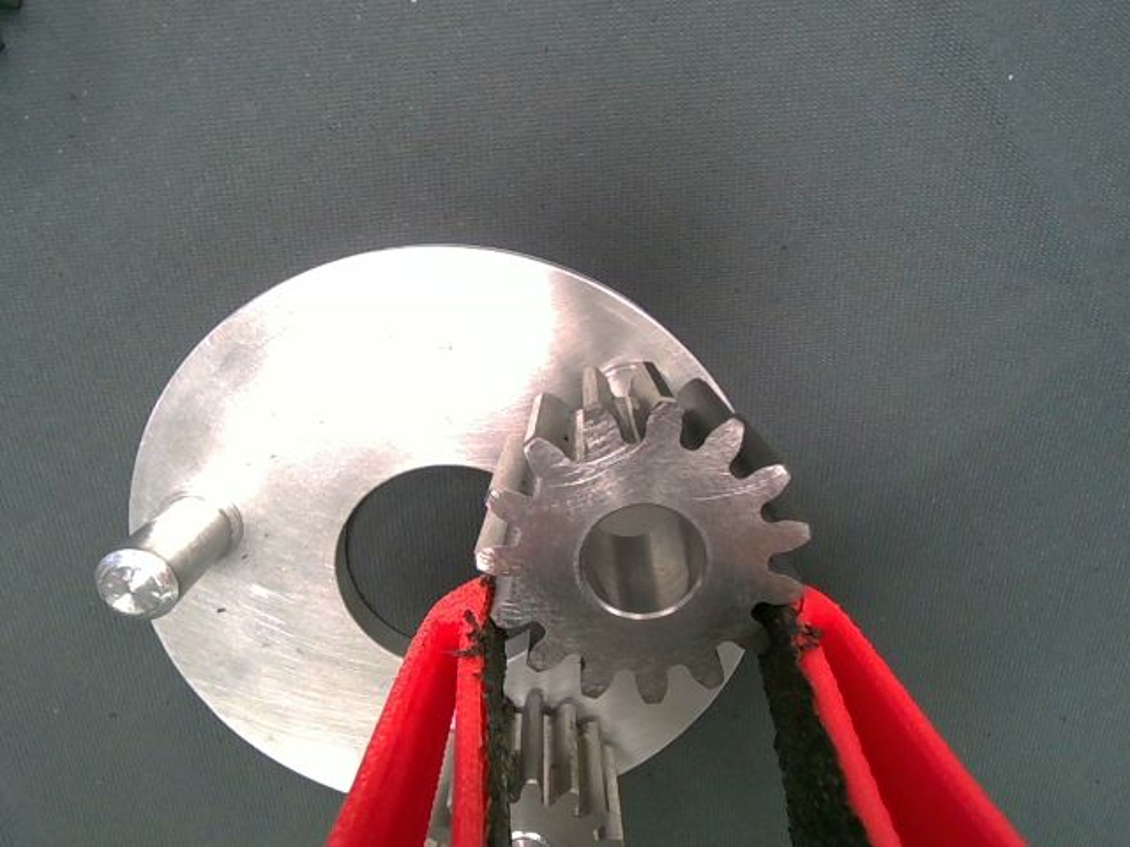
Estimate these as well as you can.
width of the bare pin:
1.3 centimeters.
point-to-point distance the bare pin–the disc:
3.4 centimeters.
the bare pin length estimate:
2.6 centimeters.
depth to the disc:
13.6 centimeters.
